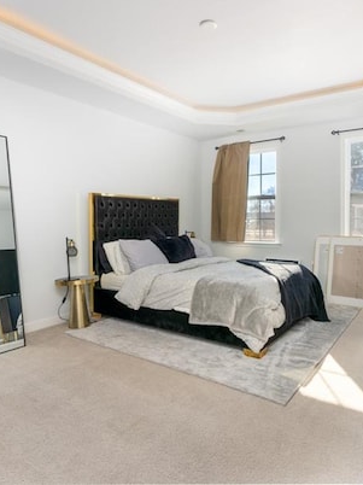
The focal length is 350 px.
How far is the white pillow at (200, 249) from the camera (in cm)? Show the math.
Edges: (196, 237), (202, 257)
Real span ≈ 29.0 cm
Apparent span = √((202 − 196)² + (257 − 237)²) = 21 px
Depth = focal length × real span / apparent span = 350 × 29.0 / 21 = 483.3 cm
